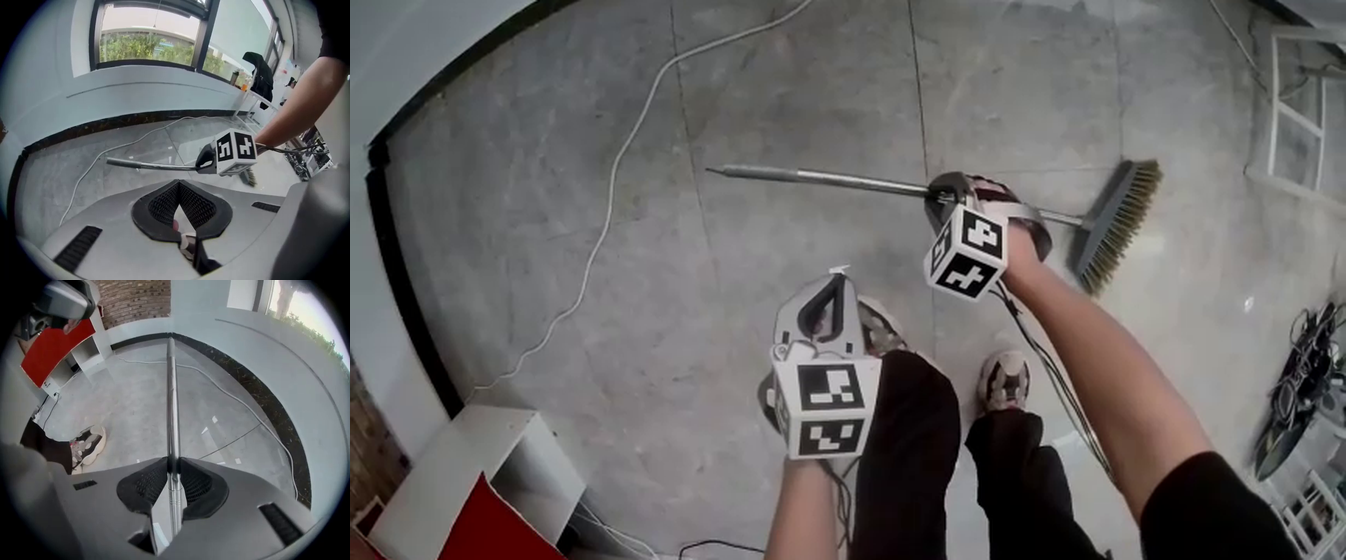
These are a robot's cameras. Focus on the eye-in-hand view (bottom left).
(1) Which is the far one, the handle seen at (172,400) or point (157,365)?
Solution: Point (157,365), I'd say.
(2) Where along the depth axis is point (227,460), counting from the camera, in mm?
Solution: Looks like 196 mm.
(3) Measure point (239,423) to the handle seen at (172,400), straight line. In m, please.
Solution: Somewhere around 0.27 m.
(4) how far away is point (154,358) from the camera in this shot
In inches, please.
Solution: About 20 in from the camera.
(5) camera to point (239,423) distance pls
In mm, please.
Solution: Estimated at 252 mm.
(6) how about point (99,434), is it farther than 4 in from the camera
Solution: yep
